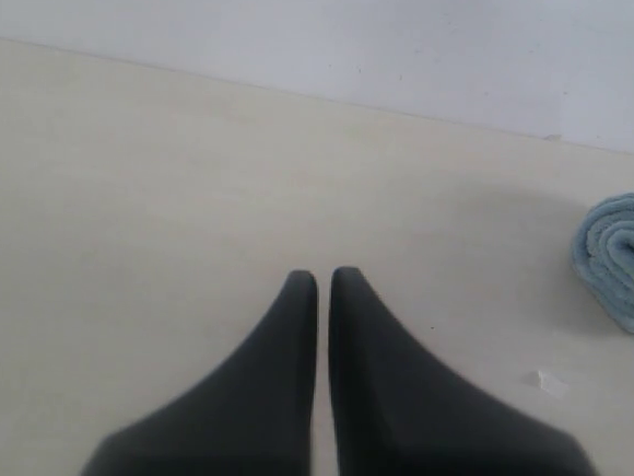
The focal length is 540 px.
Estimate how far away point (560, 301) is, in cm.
41.6
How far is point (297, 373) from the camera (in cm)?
7.4
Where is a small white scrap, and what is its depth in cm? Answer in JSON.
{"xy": [550, 381], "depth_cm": 35.1}
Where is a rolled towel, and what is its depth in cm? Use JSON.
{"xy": [626, 263], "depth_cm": 38.0}
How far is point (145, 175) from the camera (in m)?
0.455
